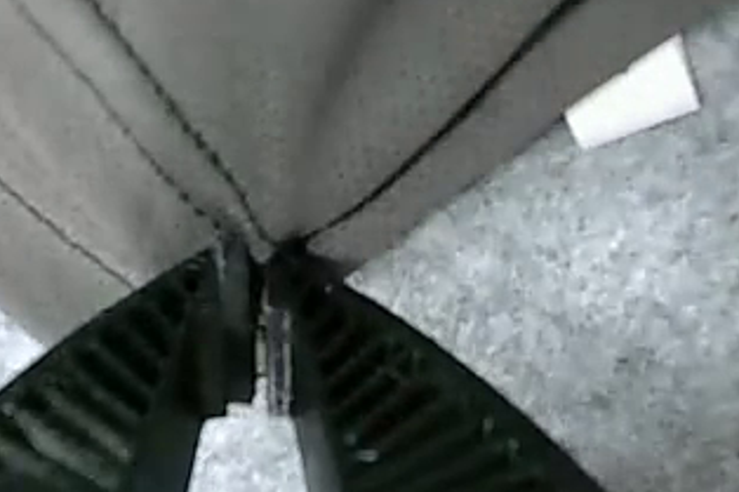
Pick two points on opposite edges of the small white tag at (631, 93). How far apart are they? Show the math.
True span ≈ 1.5 cm
Endpoints: (565, 119), (690, 71)
Span in the image = √((690 - 565)² + (119 - 71)²) = 134 px
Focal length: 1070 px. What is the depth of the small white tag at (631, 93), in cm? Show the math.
Distance from the camera = focal length · true span / span in the image = 1070 · 1.5 / 134 = 12.0 cm
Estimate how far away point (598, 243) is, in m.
0.12
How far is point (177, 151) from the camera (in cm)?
14.0
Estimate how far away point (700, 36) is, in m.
0.12
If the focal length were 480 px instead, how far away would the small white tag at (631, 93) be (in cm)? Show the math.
Distance from the camera = focal length · true span / span in the image = 480 · 1.5 / 134 = 5.4 cm
